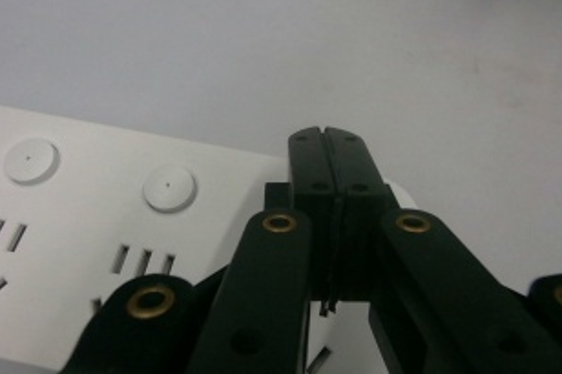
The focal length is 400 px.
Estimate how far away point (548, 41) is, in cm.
18.7
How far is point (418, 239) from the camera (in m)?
0.071
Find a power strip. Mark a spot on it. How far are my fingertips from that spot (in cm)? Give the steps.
Where the fingertips would meet: pixel (311, 163), depth ≈ 10.8 cm
Power strip: pixel (61, 205), depth ≈ 11.3 cm
Ahead = object depth - fingertip depth = 11.3 - 10.8 = 0.5 cm
Right of the fingertips ≈ -7.1 cm
Down from the fingertips ≈ 1.2 cm
Straight-line distance = √(ahead² + right² + down²) = √(0.5² + (-7.1)² + 1.2²) = 7.2 cm
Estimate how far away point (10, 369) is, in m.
0.120
